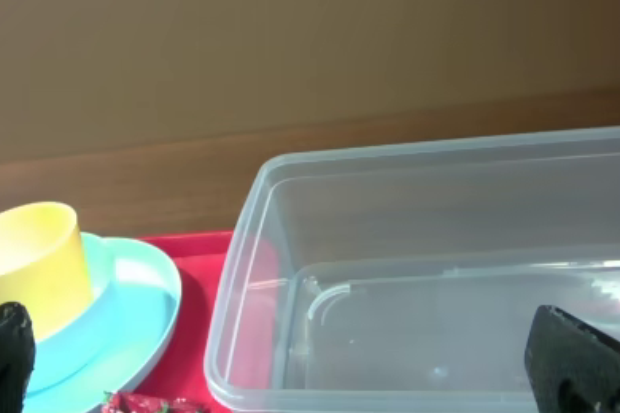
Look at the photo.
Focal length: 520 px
The approach-axis offset between the TCP and the yellow cup is 0.181 m.
The lateral move that lines the hand up with the yellow cup is 0.163 m to the left.
